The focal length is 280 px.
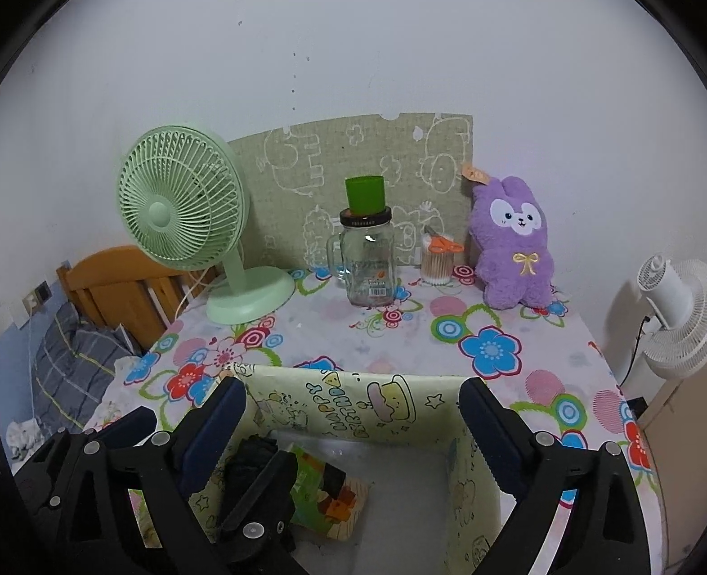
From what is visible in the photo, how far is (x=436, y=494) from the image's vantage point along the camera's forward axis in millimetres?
168

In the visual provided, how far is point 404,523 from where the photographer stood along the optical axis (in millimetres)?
151

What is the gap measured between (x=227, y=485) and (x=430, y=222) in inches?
19.10

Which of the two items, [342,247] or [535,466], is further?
[342,247]

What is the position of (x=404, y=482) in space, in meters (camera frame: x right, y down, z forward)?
(0.042, 0.157, 0.181)

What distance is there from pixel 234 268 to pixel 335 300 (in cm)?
18.2

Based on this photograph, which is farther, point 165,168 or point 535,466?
point 165,168

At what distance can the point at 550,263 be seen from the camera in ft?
1.152

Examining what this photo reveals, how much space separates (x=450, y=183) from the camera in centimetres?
44.0

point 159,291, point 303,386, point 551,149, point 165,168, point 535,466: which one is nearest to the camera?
point 535,466

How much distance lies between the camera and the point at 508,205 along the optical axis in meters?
0.369

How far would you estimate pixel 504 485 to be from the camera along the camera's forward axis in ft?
0.199

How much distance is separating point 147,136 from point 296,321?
0.346m

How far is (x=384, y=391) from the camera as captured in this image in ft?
0.581

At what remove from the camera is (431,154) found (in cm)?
42.0

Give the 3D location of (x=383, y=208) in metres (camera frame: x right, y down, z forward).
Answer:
(0.041, -0.106, 0.360)

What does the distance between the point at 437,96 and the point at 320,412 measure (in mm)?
475

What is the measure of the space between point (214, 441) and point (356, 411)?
0.134 m

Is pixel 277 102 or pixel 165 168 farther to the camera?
pixel 277 102

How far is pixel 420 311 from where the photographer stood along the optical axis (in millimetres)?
396

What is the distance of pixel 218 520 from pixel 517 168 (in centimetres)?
61.5

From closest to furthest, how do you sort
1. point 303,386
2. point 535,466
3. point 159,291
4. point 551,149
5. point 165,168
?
1. point 535,466
2. point 303,386
3. point 165,168
4. point 551,149
5. point 159,291

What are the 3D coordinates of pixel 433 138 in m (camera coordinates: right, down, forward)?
(0.133, -0.252, 0.405)
